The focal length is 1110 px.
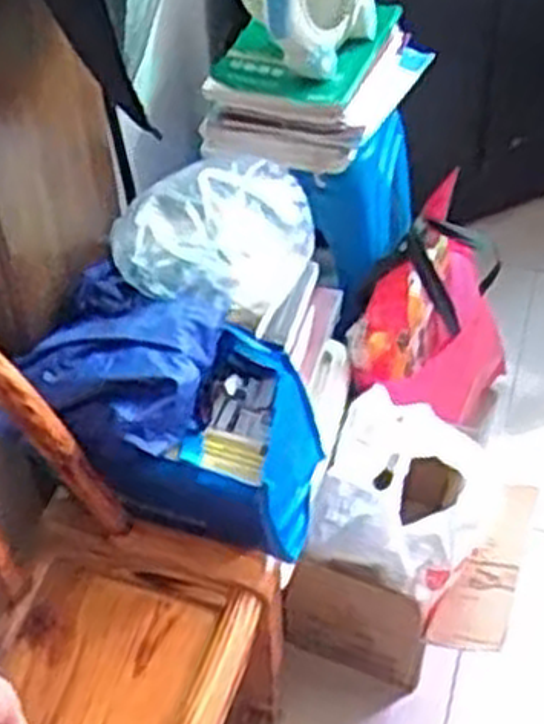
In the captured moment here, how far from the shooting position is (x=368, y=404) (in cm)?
150.6

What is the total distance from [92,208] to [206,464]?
1.229 feet

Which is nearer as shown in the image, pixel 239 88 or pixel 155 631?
pixel 155 631

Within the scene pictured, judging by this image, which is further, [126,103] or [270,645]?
[270,645]

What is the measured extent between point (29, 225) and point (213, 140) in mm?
369

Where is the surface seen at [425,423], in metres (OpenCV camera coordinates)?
(0.205, 0.081, 1.510)

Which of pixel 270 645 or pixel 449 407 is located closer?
pixel 270 645

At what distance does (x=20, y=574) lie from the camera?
121.7 centimetres

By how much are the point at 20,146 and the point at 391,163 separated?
656 millimetres

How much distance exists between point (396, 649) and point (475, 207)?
1.165 metres

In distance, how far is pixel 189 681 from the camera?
1174 mm

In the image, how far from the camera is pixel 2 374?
3.650 ft

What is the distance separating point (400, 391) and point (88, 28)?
2.652 feet

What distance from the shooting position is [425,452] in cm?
149.3

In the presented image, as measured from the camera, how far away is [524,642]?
5.311 feet

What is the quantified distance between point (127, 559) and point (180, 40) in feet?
2.413

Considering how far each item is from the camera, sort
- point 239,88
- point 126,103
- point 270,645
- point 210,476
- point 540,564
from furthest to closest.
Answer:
1. point 540,564
2. point 239,88
3. point 270,645
4. point 210,476
5. point 126,103

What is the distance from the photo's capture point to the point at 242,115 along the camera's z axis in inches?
59.10

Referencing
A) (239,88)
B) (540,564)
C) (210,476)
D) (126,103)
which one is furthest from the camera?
(540,564)

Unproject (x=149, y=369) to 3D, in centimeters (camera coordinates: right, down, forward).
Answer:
(-13.5, 0.8, 121.9)

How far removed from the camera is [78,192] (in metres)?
1.331

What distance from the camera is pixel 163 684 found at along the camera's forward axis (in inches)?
46.29

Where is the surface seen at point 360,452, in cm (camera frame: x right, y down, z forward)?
(11.3, 11.4, 143.4)
